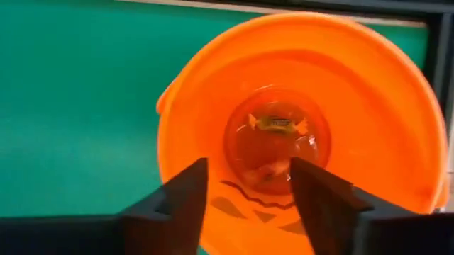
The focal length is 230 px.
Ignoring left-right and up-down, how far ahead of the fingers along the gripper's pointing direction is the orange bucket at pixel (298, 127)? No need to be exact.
Around 12 centimeters.

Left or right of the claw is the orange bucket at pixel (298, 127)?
Right.

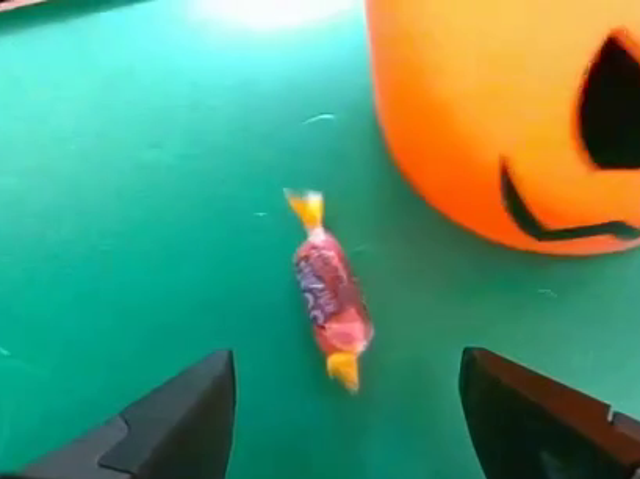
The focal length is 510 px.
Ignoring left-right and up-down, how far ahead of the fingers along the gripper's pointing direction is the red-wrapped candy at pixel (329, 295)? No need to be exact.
Around 3 centimeters.

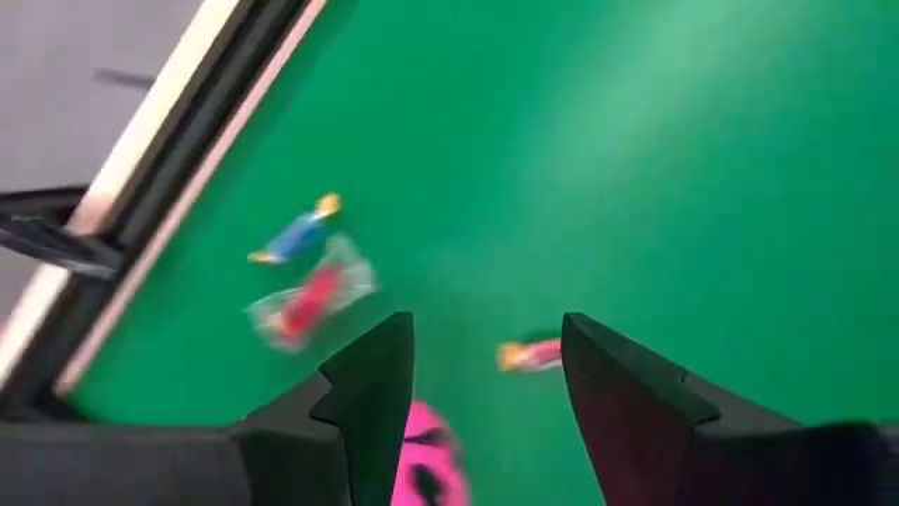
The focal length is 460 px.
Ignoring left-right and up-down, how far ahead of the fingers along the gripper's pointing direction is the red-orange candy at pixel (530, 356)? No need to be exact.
Around 13 centimeters.

